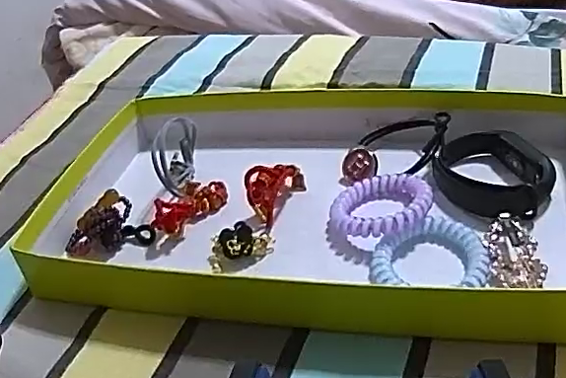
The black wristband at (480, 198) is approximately 62 mm in width.
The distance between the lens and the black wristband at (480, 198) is 289 mm.
